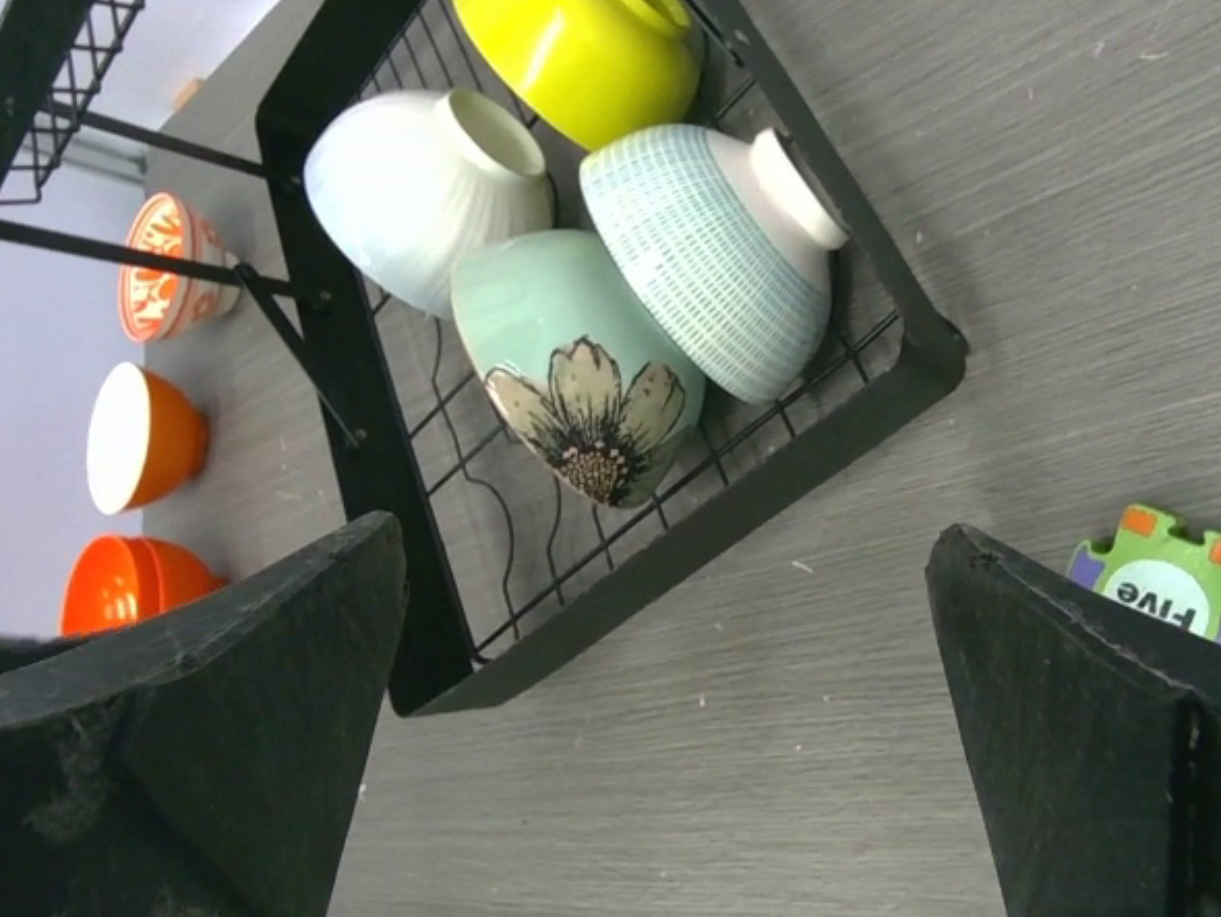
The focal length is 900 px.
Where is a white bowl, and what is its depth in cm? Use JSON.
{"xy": [427, 187], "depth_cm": 37.1}
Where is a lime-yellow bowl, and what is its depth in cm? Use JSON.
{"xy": [568, 7], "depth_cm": 32.9}
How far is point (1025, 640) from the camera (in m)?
0.108
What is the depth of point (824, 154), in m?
0.318
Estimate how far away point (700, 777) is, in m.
0.380
